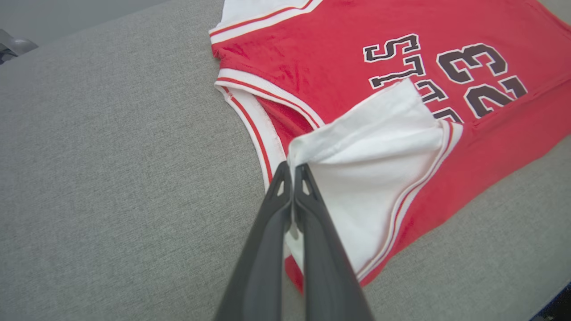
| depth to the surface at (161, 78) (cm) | 21.6 |
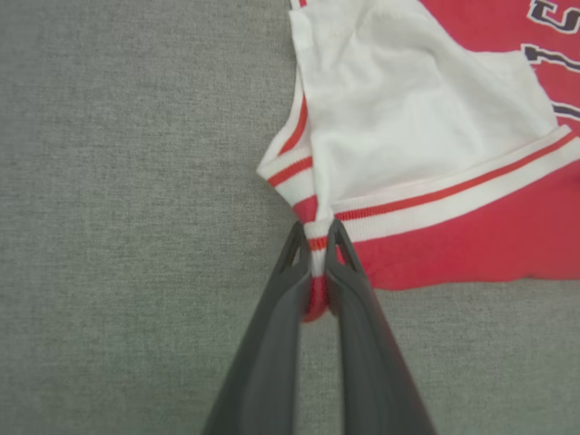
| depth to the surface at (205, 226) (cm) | 13.0 |
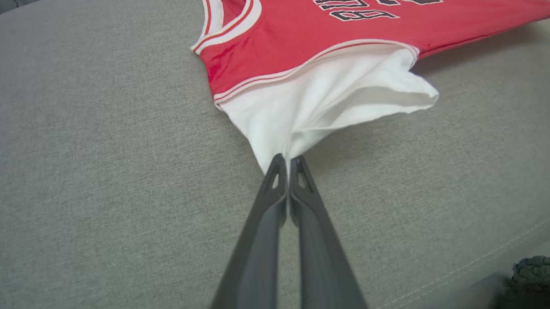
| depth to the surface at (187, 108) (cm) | 19.4 |
